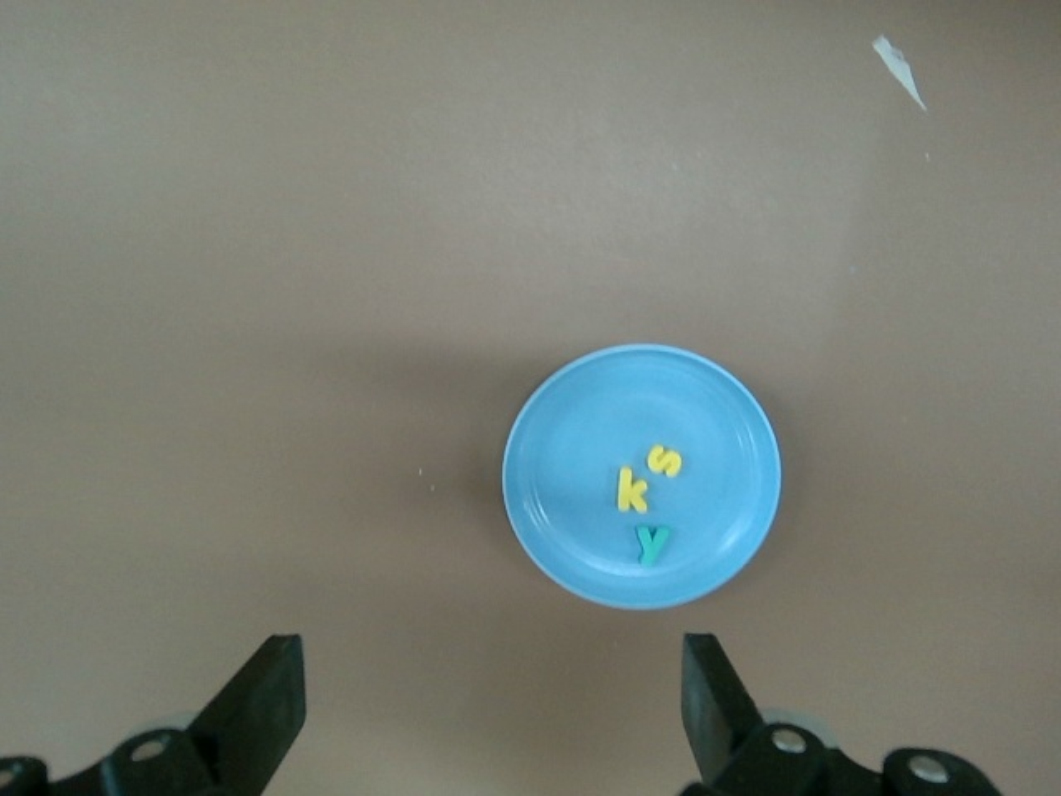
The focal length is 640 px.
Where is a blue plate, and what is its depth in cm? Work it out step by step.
Position in the image: (642, 473)
Edges: (503, 476), (780, 476)
Size in pixels = 780 - 503 = 277 px
True size ≈ 19.6 cm
Depth = focal length × true size / size in pixels = 640 × 19.6 / 277 = 45.3 cm
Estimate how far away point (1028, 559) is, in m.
0.475
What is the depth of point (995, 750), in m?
0.509
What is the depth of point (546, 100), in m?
0.432
